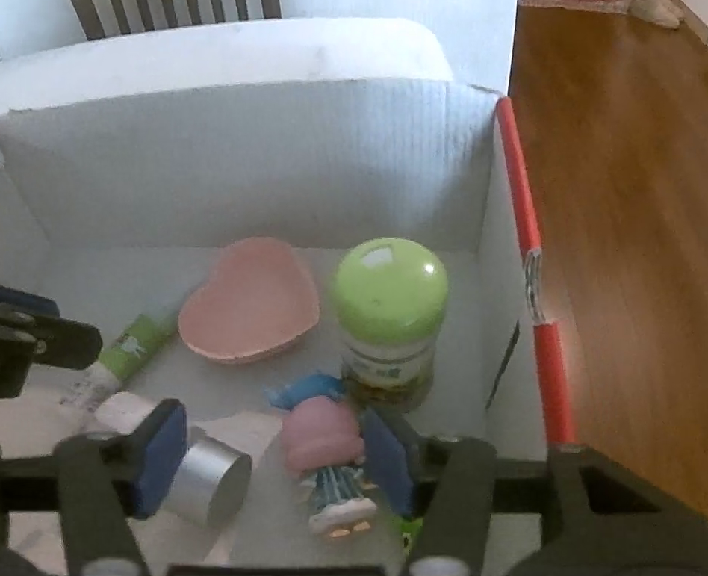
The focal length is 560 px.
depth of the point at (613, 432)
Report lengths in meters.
Approximately 1.014 m.

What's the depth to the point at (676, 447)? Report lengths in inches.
Approximately 38.6 in.

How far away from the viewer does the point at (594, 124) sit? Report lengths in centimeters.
Approximately 157.9 cm.

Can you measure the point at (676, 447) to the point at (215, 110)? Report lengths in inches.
Approximately 44.1 in.

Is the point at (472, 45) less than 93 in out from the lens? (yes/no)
Yes.

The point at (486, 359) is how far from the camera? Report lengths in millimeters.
Approximately 265 mm.

